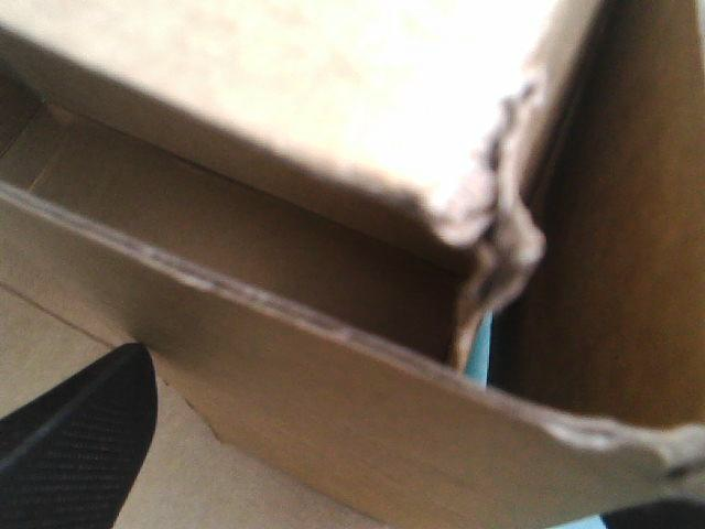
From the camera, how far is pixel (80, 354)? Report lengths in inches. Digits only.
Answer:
10.3
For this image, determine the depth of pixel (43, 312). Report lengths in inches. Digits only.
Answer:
10.6
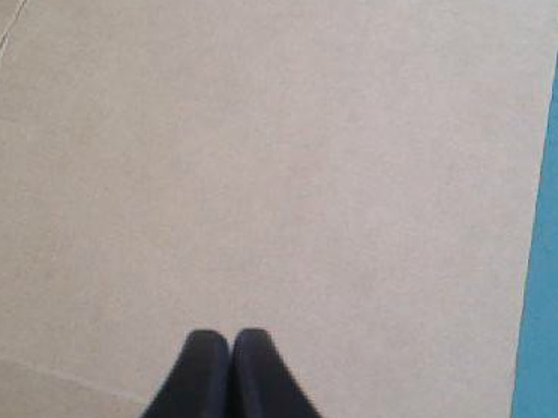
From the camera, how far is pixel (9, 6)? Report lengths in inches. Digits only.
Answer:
15.1
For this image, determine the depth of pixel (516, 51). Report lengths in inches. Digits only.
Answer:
16.4
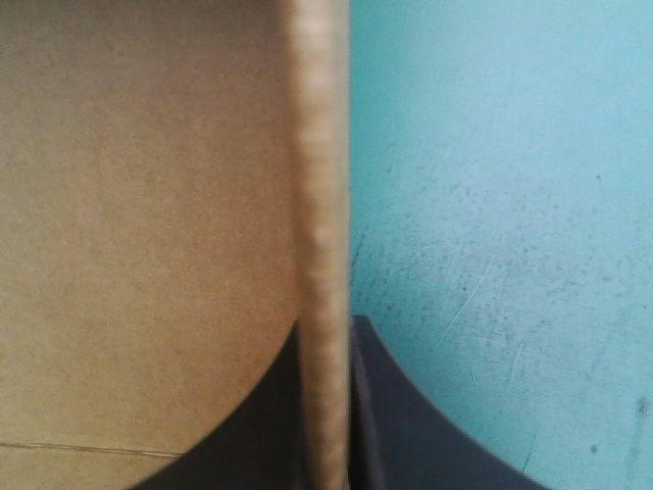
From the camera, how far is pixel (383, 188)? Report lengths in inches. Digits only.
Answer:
15.1
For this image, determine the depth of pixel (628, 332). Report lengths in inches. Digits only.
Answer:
12.3
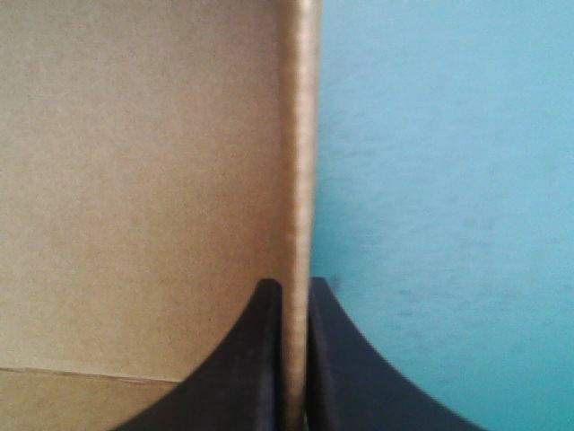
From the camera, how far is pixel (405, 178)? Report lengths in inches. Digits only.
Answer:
10.0
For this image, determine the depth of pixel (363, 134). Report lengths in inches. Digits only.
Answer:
10.0
